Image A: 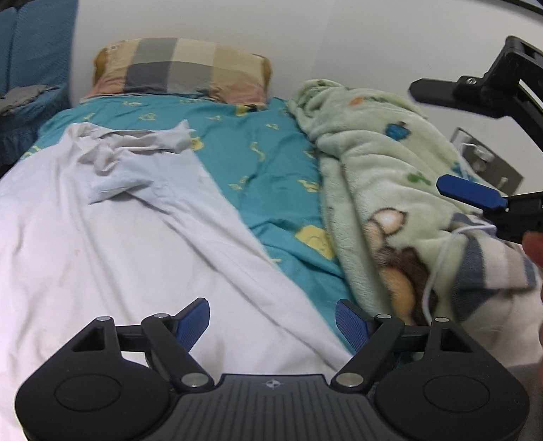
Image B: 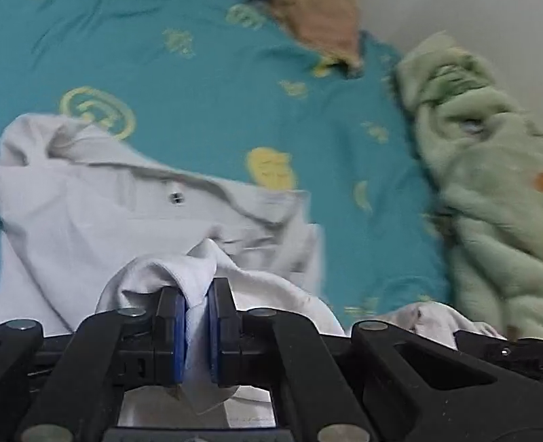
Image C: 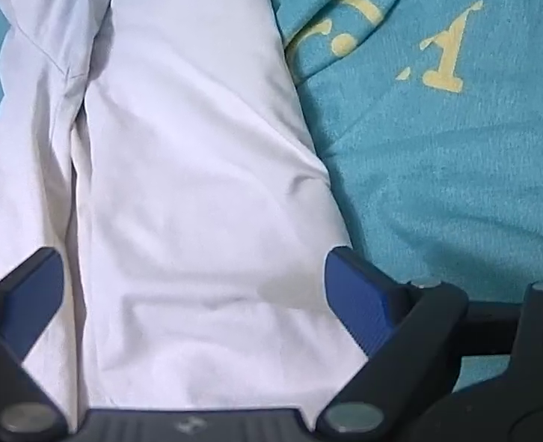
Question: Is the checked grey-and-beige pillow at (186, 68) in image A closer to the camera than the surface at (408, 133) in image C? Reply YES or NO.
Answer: NO.

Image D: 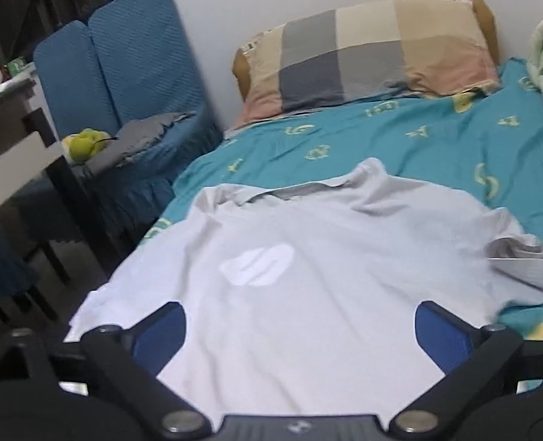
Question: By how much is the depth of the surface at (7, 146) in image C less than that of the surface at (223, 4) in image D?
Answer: 843 mm.

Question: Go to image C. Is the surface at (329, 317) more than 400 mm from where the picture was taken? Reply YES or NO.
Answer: NO.

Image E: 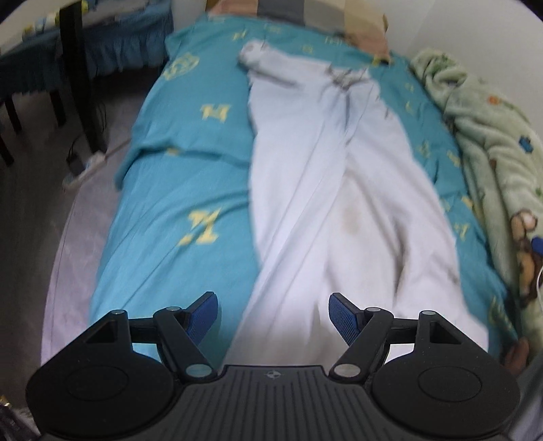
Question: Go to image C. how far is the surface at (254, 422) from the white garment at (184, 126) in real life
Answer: 240 mm.

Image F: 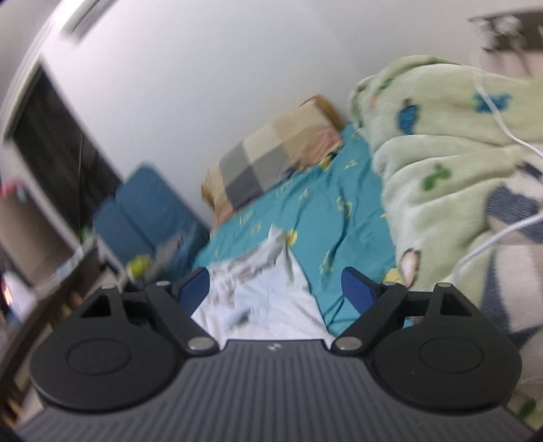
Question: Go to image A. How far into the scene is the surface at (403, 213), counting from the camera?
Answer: 302 mm.

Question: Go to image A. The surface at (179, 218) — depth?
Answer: 317 mm.

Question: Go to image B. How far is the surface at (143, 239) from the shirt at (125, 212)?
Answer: 26 mm.

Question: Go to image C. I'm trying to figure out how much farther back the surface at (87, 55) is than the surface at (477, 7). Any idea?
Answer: 126 mm.

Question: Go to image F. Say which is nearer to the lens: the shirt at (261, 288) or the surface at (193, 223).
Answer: The shirt at (261, 288).

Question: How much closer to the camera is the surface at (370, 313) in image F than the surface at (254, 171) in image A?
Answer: 467 mm.

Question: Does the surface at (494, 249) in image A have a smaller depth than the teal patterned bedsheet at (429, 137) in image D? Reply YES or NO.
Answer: YES.

